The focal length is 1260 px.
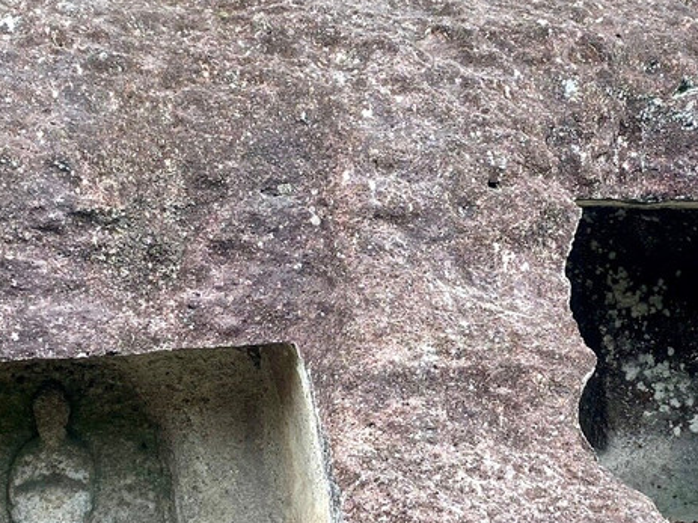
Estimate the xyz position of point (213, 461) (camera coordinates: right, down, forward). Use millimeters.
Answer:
(-697, 1037, 6536)

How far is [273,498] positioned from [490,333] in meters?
2.25

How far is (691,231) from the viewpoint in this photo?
7.69 metres

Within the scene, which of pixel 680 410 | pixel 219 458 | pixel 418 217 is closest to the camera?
pixel 418 217

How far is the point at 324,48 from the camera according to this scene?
5.34 meters

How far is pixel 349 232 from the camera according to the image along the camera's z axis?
15.5ft

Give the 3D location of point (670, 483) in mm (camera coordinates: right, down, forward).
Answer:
(2074, 1431, 7964)

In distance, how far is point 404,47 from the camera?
5.36 metres

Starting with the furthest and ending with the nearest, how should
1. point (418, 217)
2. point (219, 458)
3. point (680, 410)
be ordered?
1. point (680, 410)
2. point (219, 458)
3. point (418, 217)

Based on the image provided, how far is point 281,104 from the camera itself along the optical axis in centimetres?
517

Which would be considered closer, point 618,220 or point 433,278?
point 433,278

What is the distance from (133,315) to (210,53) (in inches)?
49.2

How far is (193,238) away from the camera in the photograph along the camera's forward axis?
4868 millimetres

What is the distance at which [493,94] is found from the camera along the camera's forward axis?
5.27 meters

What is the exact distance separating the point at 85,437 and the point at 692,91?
12.0 ft

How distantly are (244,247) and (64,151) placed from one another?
30.8 inches

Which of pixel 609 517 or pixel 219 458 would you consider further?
pixel 219 458

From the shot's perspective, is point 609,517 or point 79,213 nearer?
point 609,517

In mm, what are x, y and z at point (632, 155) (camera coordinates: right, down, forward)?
(1242, -463, 5479)

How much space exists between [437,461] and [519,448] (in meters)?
0.30

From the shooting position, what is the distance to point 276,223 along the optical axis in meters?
4.90

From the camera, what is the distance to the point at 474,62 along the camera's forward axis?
5.40m

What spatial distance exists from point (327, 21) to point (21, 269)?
1.68 m
